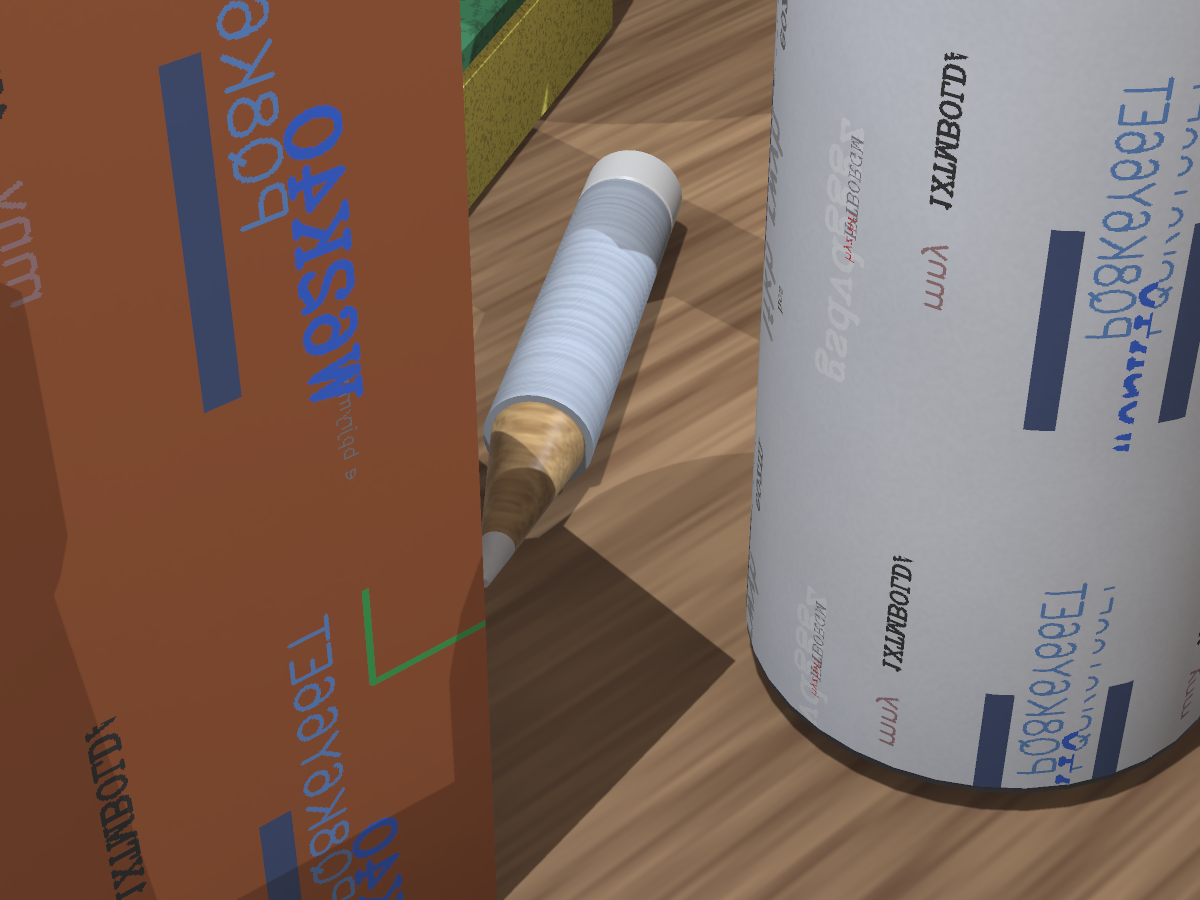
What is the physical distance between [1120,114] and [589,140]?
212 millimetres

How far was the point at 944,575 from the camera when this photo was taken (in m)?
0.274

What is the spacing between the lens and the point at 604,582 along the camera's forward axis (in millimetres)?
333

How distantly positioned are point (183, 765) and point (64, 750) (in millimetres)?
16

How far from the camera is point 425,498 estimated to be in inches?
9.37

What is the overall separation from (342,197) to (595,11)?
25.5 centimetres

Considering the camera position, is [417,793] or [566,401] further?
[566,401]

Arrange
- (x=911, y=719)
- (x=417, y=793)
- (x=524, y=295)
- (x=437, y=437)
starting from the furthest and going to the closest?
(x=524, y=295), (x=911, y=719), (x=417, y=793), (x=437, y=437)

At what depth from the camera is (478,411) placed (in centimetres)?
36.6

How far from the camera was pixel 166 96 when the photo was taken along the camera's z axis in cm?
19.2

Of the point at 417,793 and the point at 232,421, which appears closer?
the point at 232,421

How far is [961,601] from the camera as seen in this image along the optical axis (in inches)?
10.83

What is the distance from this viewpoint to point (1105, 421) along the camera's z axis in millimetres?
257

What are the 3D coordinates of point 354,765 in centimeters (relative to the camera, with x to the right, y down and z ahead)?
(-2.7, 3.5, 25.2)

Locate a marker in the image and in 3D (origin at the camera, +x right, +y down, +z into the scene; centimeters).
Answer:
(574, 346), at (-0.4, -1.6, 35.1)

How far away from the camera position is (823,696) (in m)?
0.297

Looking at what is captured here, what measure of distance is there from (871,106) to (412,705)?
83 mm

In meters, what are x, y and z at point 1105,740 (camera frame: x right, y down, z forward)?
(0.065, 0.037, 0.290)
